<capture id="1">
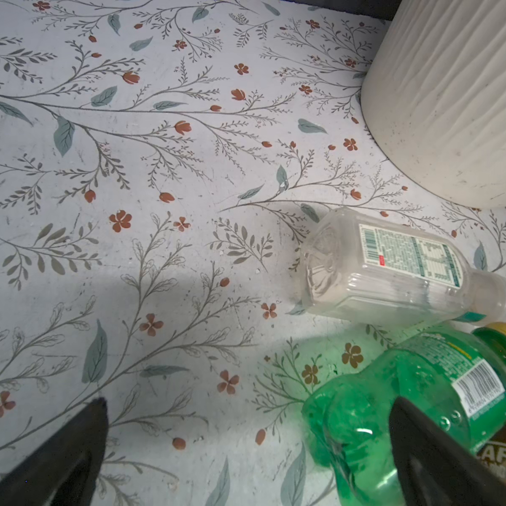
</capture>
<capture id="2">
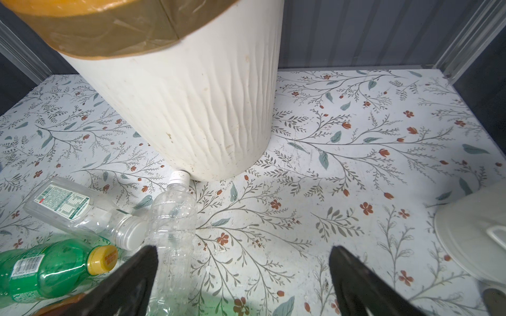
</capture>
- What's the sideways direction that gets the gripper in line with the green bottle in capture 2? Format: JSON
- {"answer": "left"}
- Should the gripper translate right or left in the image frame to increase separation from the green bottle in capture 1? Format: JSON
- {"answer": "left"}
